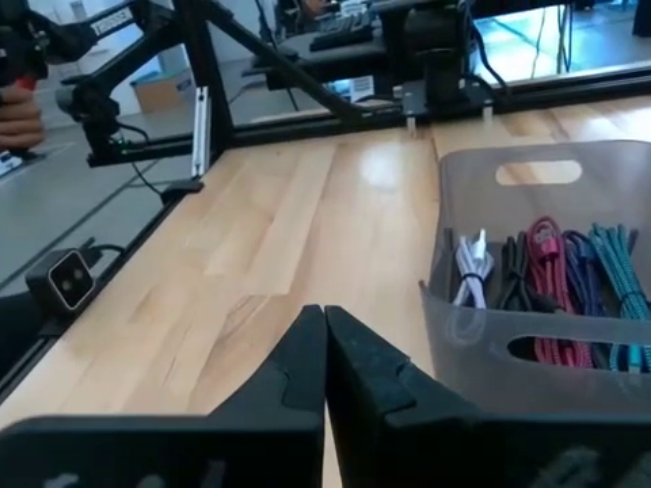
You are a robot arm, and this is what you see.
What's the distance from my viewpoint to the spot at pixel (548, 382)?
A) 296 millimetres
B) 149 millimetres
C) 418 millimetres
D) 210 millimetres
D
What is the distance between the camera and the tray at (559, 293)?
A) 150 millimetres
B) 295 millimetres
B
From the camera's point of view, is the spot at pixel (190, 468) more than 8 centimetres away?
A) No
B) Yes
A
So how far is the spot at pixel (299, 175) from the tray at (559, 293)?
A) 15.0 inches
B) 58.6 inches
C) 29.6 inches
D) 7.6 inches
A
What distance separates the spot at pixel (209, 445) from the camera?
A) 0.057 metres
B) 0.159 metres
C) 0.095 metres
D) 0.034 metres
D
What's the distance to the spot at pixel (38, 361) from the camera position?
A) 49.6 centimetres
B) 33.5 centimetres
B
